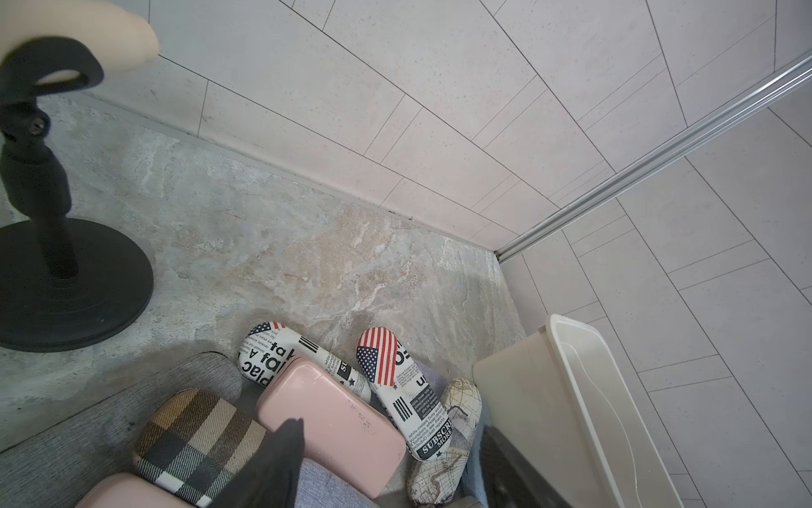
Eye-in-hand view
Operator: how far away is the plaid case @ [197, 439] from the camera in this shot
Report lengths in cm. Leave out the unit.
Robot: 20.7
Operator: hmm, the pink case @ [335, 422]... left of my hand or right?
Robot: left
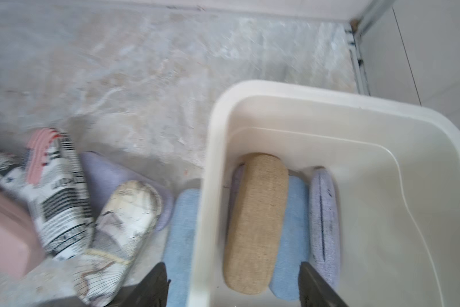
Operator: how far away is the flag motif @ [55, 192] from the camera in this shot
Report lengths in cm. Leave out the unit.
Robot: 22.6
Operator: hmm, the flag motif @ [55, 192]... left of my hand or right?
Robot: left
